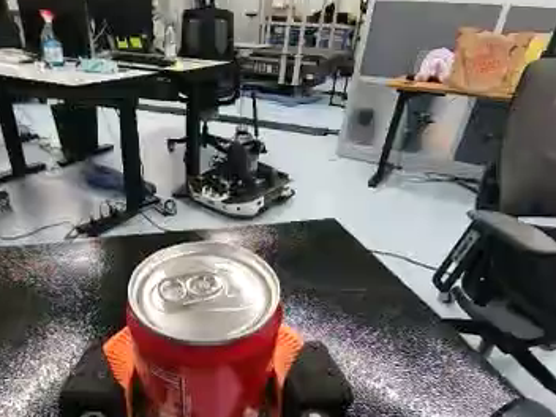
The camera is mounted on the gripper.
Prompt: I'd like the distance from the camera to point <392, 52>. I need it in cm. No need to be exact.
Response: 323 centimeters

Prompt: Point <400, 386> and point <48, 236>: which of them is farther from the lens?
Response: point <48, 236>

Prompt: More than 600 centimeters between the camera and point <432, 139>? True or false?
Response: false

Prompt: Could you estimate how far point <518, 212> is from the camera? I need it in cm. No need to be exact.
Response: 131 centimeters

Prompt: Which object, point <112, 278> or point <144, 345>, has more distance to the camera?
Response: point <112, 278>

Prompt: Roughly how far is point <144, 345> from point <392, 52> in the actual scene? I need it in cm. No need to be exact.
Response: 344 centimeters

